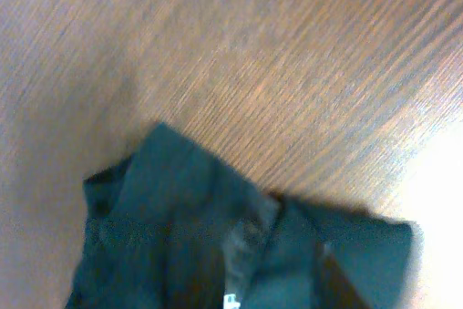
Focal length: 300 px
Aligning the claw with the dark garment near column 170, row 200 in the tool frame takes 4.8 cm to the left and 2.3 cm down.
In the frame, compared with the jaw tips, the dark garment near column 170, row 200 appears higher.
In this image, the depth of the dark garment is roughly 16.9 cm.
